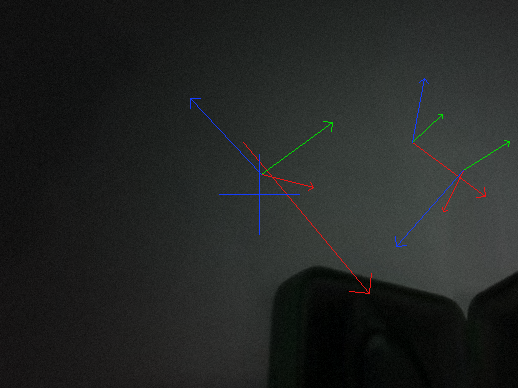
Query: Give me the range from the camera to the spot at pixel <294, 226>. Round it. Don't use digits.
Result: twenty-one centimetres
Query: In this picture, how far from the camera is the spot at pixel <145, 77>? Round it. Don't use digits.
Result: twenty centimetres
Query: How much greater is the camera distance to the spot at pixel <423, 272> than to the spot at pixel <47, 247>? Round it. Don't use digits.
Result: six centimetres
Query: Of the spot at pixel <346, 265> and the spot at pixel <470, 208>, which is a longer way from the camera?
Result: the spot at pixel <470, 208>
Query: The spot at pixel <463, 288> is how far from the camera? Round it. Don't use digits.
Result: twenty-four centimetres
